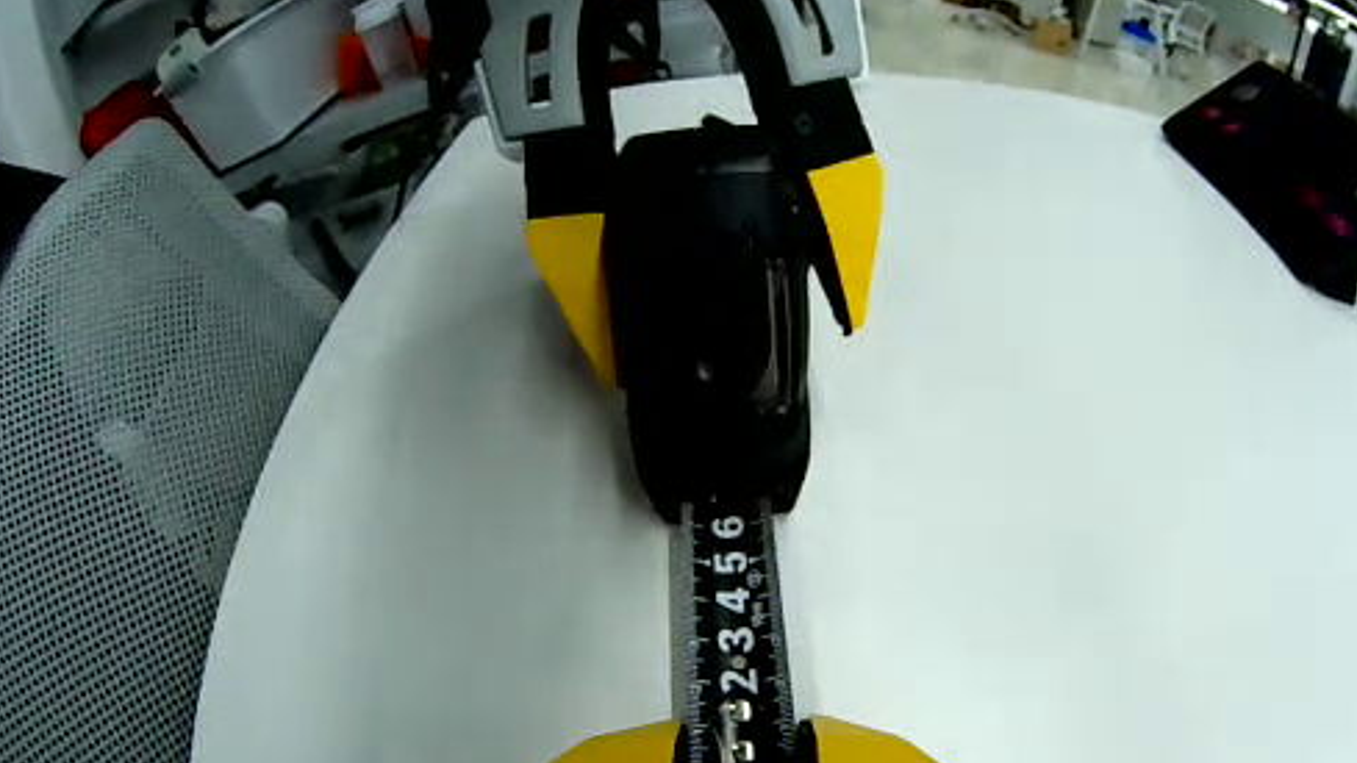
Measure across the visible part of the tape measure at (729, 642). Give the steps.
Physical span ≈ 2.5 cm
Edge pixels: (677, 648), (785, 636)
Span in the image = √((785 - 677)² + (648 - 636)²) = 109 px
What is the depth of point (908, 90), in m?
0.381
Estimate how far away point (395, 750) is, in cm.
11.8
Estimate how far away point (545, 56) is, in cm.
12.3
